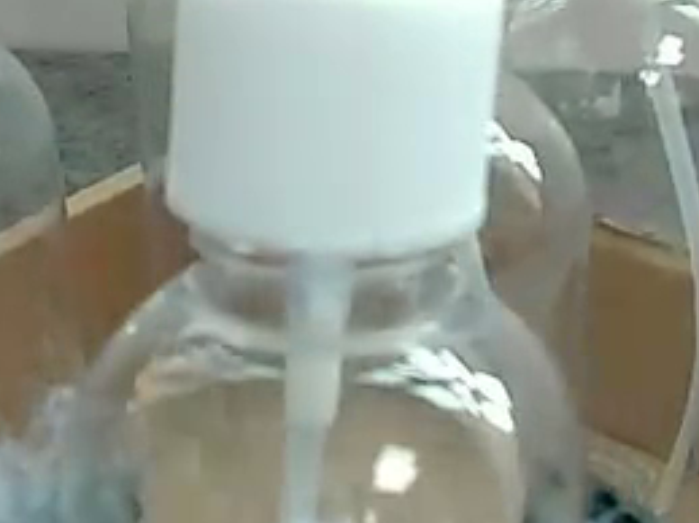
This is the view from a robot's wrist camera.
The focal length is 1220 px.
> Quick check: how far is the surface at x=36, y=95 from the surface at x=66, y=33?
I get 24.7cm.
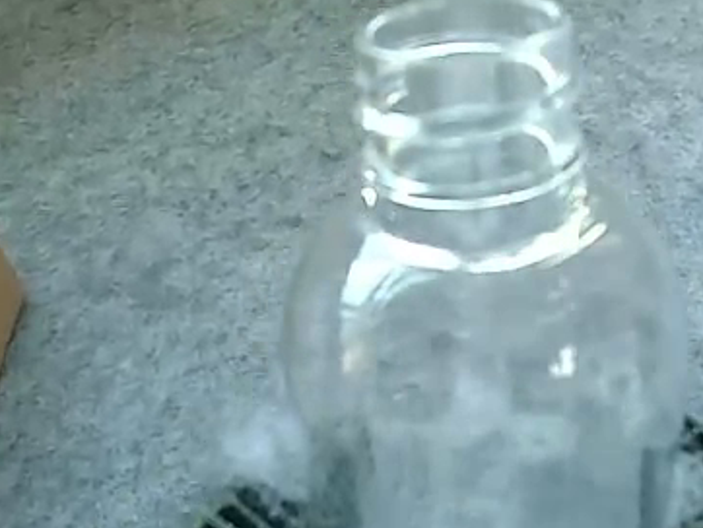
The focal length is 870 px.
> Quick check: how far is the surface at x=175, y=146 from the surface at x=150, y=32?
I get 7.0cm.
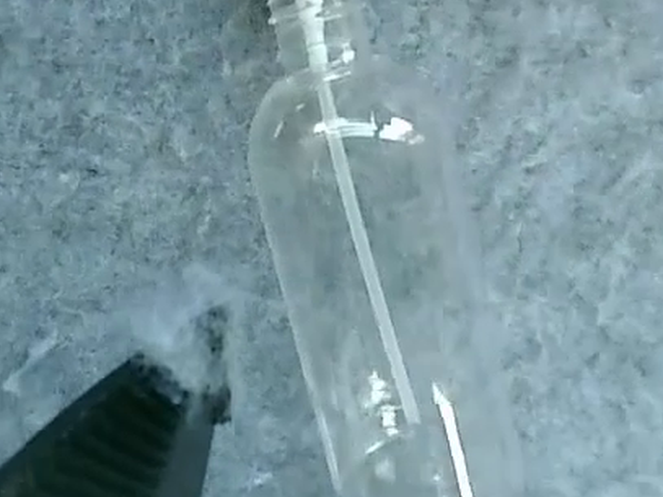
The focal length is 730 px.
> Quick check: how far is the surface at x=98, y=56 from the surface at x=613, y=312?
I get 14.1cm.
